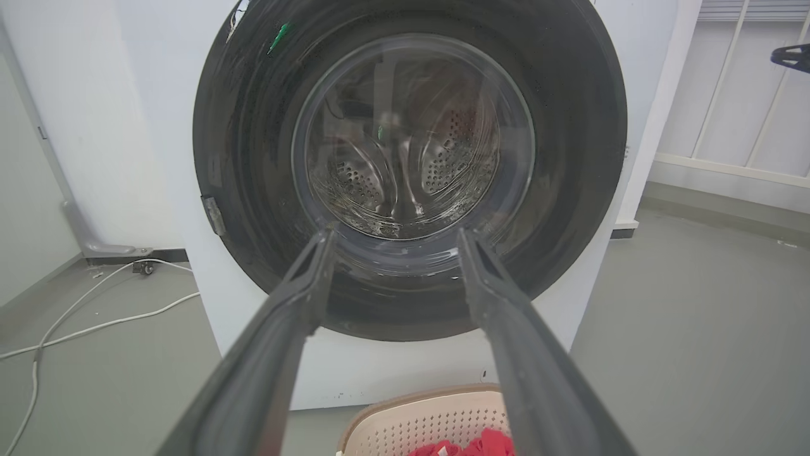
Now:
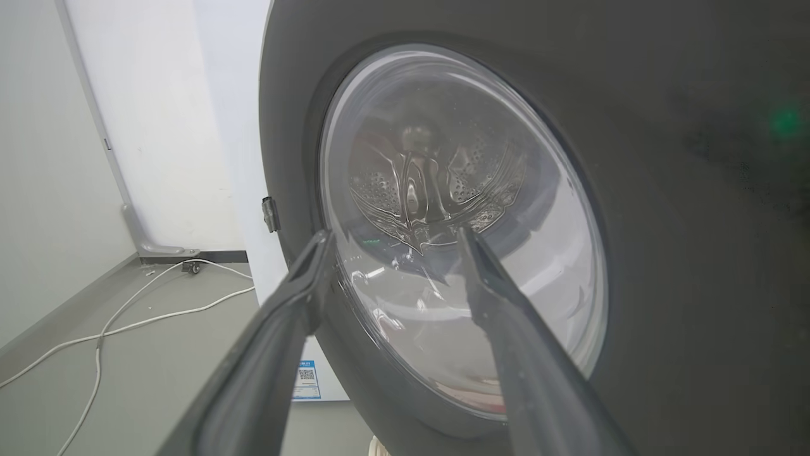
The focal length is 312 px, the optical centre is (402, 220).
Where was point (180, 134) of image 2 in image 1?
[125, 121]
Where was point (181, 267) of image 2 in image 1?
[132, 268]
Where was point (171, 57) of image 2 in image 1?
[111, 34]
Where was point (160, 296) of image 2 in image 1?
[108, 300]
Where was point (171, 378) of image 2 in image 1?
[119, 391]
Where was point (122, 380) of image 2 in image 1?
[64, 396]
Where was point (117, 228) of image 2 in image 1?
[57, 226]
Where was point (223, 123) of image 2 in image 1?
[153, 104]
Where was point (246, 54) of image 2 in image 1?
[176, 21]
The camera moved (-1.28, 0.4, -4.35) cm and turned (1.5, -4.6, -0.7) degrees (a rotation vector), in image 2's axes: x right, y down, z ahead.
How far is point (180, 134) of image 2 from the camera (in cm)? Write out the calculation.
Same point in image 1: (125, 121)
Lens distortion: too large to triangulate
Estimated depth ≈ 98.2 cm
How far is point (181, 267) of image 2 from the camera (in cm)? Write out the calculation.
Same point in image 1: (132, 268)
Lens distortion: small
Corrected for the turn = (132, 268) rotated by (-1.5, 4.6, 0.7) degrees = (172, 270)
Parallax in x = 172 - 181 = -9 px, too small to triangulate
Estimated depth ≈ 115.2 cm
